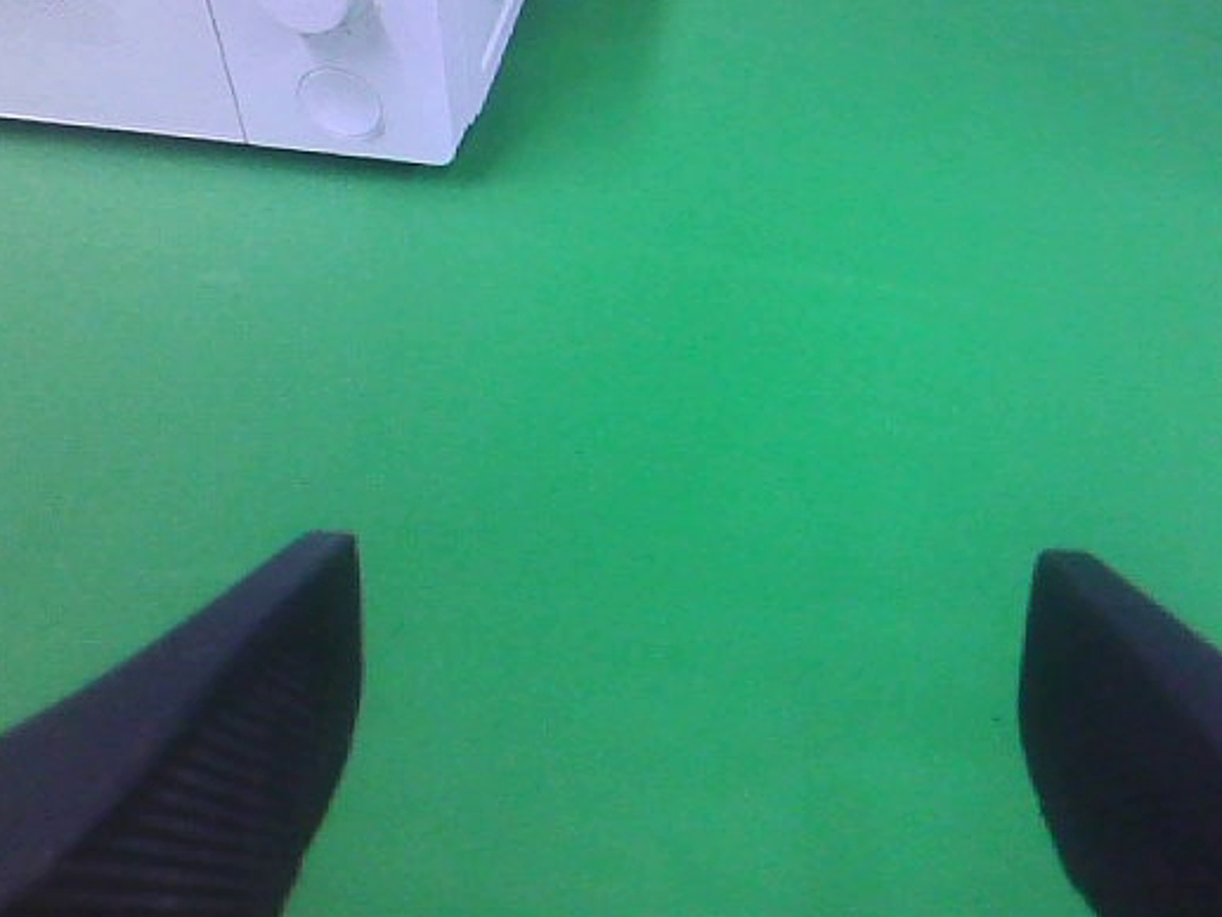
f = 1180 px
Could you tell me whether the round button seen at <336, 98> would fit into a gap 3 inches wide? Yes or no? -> yes
